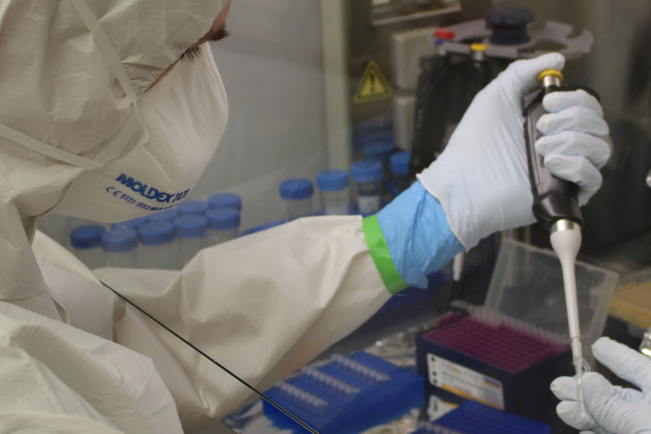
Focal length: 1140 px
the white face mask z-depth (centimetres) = 76.5
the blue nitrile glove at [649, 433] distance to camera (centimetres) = 71.3
